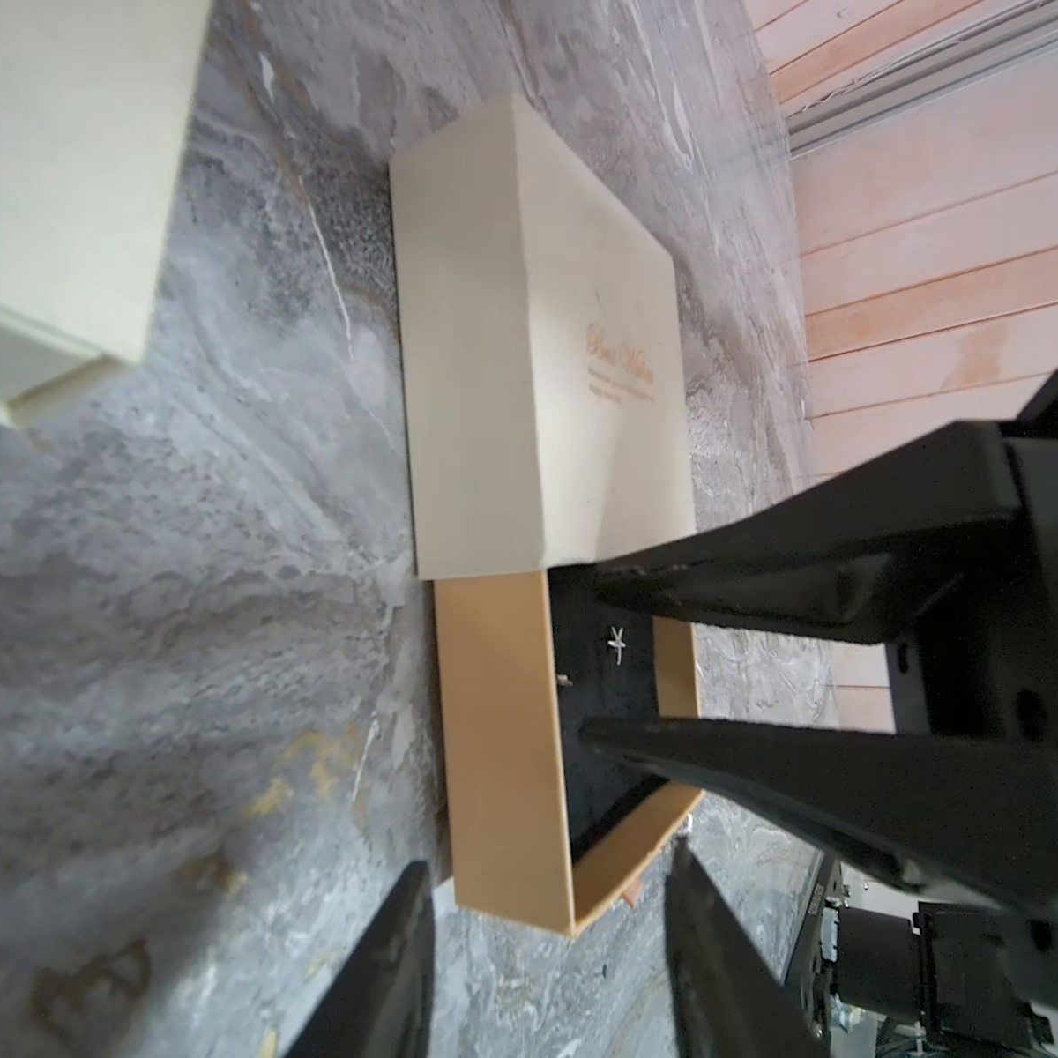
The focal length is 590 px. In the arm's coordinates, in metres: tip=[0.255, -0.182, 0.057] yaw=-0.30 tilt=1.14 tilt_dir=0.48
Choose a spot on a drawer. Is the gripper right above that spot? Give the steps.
Drawer: pixel (508, 733)
Where the gripper would land: (371, 841)
Gap right in the image ≈ 0.017 m
Gap up in the image ≈ 0.019 m
Image right, in the arm's axes = (cos(yaw), sin(yaw)) = (cos(-0.30), sin(-0.30)) = (0.955, -0.296)
Image up, in the arm's axes = (-sin(yaw), cos(yaw)) = (0.296, 0.955)
Move = gap right × image right + gap up × image up = 0.017 × (0.955, -0.296) + 0.019 × (0.296, 0.955) = (0.022, 0.013) m
Goal = tip + move = (0.255, -0.182) + (0.022, 0.013) = (0.277, -0.169) m
Length of the move = √(0.022² + 0.013²) = 0.026 m
Lined up (within 0.02 m)? 0.026 ≥ 0.02, so no
